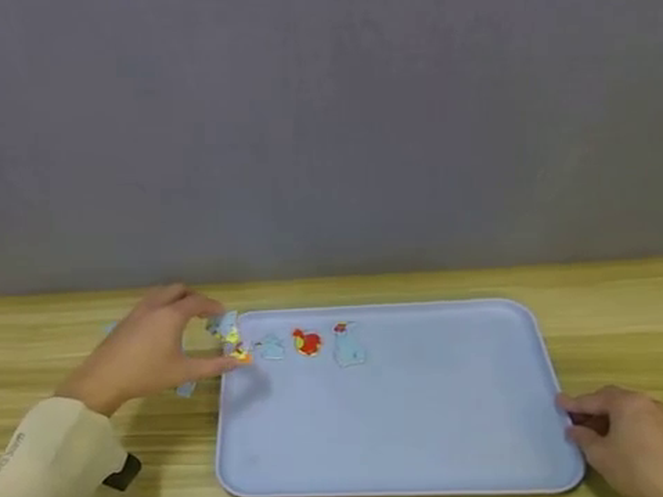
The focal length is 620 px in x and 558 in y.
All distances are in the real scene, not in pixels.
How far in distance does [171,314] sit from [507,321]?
33.4 centimetres

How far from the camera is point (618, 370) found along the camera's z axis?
0.57 metres

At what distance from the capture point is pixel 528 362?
594 millimetres

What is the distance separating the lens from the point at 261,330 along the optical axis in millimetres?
639

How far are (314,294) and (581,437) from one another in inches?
12.37

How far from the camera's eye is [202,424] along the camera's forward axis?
55.3 centimetres

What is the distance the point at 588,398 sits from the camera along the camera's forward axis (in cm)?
52.1

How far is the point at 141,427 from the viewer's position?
0.56 meters

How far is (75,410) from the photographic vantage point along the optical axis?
40.9 cm

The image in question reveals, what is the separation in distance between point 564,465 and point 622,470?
2.97 inches

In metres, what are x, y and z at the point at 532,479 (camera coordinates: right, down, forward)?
(0.161, 0.207, 0.508)

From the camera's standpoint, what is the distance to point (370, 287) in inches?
28.35

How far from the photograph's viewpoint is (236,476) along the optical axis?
1.688 feet

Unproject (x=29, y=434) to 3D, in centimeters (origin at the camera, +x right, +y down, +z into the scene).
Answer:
(-20.8, 14.1, 39.7)

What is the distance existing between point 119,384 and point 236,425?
0.505 feet

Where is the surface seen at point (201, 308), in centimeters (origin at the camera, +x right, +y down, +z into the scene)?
(-11.3, 5.8, 52.9)
